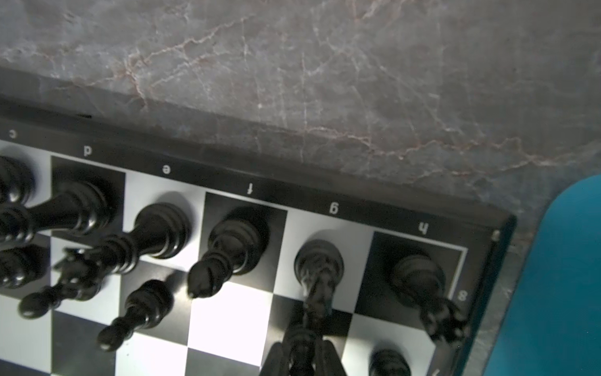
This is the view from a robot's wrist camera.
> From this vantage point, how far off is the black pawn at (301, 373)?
about 8cm
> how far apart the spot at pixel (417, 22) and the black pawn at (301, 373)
about 12cm
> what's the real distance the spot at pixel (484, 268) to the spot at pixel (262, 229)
about 8cm
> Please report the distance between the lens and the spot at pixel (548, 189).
about 10cm
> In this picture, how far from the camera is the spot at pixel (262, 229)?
about 10cm
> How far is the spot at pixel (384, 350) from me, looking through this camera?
about 10cm
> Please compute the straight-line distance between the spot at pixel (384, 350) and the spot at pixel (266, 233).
about 6cm
